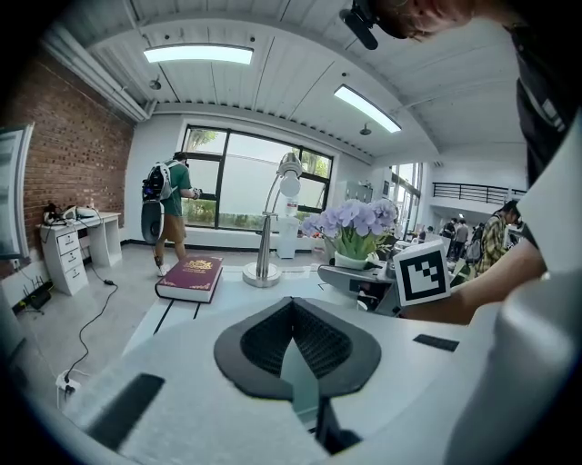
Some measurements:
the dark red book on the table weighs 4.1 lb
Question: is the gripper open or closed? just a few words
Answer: it looks closed or nearly closed

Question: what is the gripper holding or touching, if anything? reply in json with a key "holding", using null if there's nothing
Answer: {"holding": null}

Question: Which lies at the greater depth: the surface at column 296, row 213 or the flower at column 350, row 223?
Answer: surface at column 296, row 213

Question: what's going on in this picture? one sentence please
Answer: a fisheye view over a gripper shows a white tabletop with a dark red book, a desk lamp and a pot of pale purple flowers, in a bright room with a brick wall, big windows and several people around.

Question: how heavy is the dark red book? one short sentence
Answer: the dark red book weighs 4.1 lb.

